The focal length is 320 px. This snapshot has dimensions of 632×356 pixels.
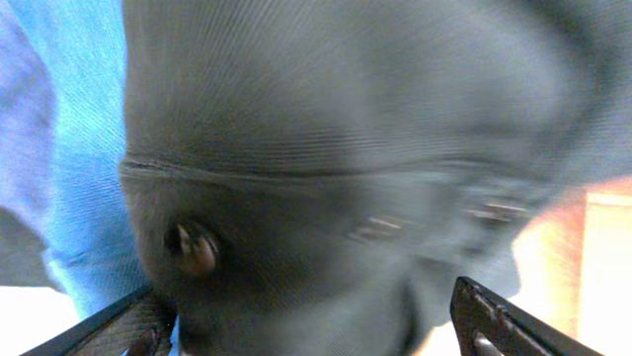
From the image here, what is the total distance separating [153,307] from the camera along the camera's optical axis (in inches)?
3.23

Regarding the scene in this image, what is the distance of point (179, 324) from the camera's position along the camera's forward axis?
8.9 centimetres

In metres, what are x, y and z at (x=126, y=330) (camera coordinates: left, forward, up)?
(0.043, 0.071, -0.034)

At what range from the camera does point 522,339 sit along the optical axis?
6.4cm

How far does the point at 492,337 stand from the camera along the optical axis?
0.08 meters

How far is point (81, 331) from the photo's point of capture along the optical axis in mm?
62

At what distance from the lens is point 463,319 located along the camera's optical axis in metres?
0.09

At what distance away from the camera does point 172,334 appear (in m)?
0.09

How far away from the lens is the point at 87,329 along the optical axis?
0.06 m

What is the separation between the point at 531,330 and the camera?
63 millimetres
